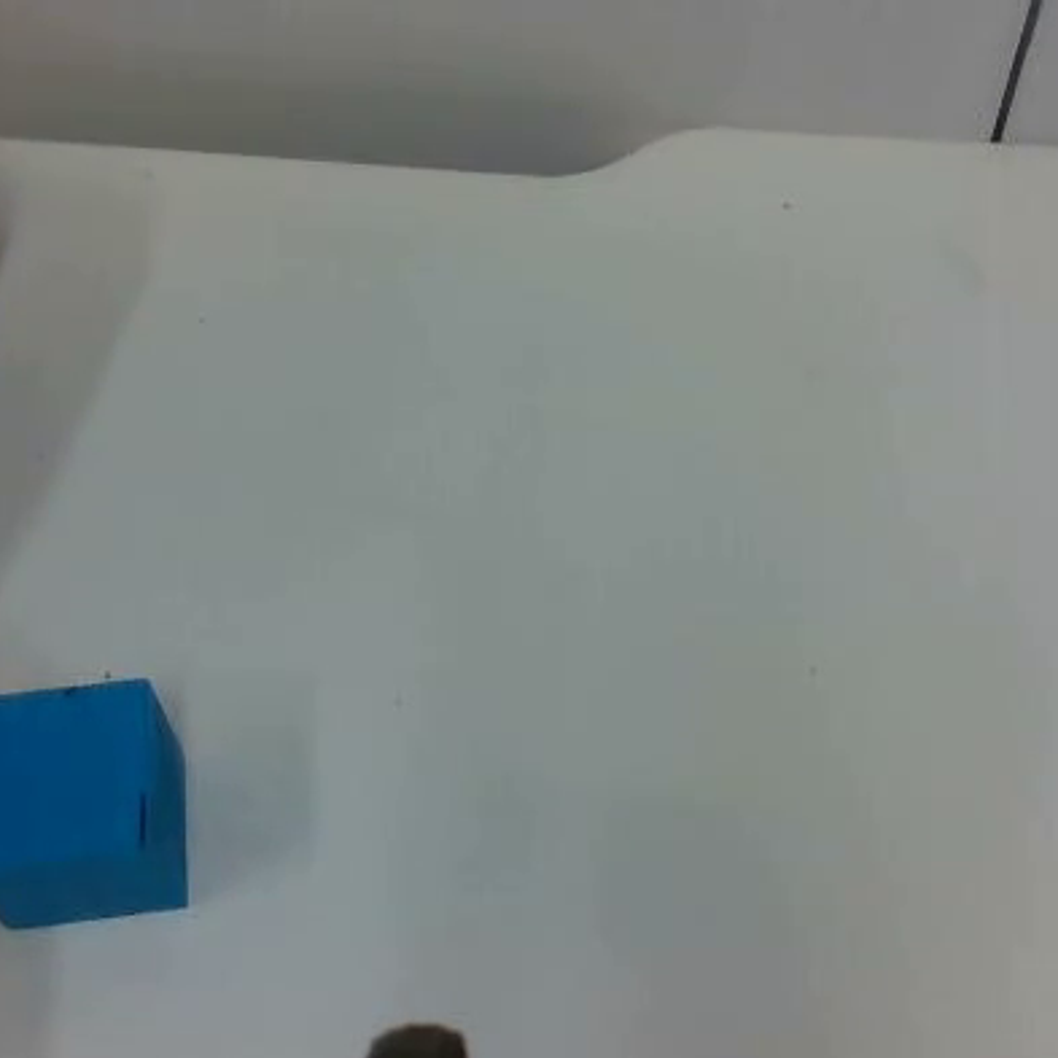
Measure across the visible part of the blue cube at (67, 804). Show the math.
Actual size ~ 6.5 cm
Edges: (54, 691), (81, 919)
Size in the image = sqrt((81 - 54)**2 + (919 - 691)**2) = 230 px
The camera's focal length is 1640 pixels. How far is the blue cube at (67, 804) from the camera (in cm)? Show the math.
Depth = focal length * actual size / size in the image = 1640 * 6.5 / 230 = 46.3 cm
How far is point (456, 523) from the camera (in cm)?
53.2
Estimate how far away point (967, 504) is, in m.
0.53
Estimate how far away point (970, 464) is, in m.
0.54
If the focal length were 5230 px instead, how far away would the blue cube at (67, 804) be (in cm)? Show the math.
Depth = focal length * actual size / size in the image = 5230 * 6.5 / 230 = 147.8 cm
